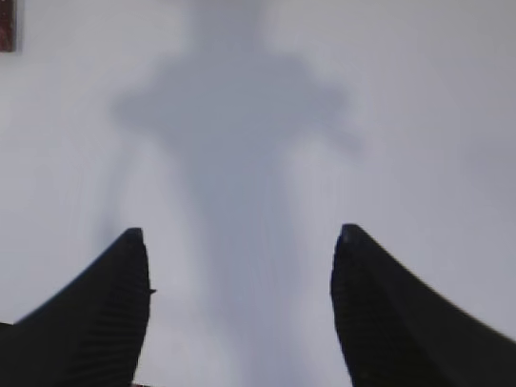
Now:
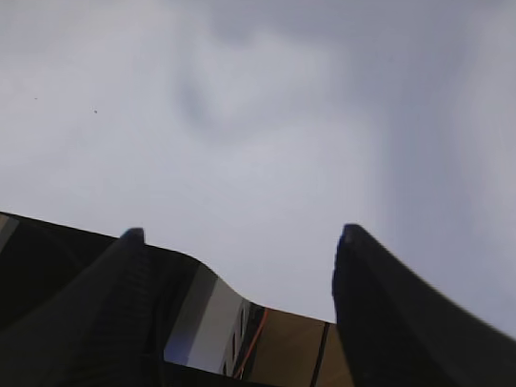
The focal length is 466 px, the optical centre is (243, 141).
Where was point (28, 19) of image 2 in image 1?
out of view
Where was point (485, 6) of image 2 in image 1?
[279, 106]
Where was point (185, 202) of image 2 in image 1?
[40, 273]
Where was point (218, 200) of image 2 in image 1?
[73, 269]
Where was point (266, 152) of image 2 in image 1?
[118, 221]
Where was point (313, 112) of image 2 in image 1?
[159, 185]
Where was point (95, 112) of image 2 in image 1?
out of view
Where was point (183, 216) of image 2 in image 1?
[37, 288]
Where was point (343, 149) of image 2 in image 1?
[184, 216]
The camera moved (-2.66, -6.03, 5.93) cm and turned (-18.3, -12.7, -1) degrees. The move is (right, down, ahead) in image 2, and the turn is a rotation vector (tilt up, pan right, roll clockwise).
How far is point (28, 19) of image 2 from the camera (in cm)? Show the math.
Match in image 1: out of view, so can't triangulate
Estimated depth ≈ 27.9 cm
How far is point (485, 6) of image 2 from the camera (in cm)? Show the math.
Match in image 1: (279, 106)
Lens distortion: small
Corrected for the turn = (279, 106) rotated by (18.3, 12.7, 1) degrees = (397, -57)
Disparity in x = 397 - 485 = -88 px
Pixels from centre = 397 - 243 = 154 px
Depth = (focal length * move right - pixels from centre * move ahead) / disparity = (466 * (-2.66) - 154 * 5.93) / (-88) = (-1239.56 - 913.22) / (-88) = -2152.78 / (-88) = 24.5 cm
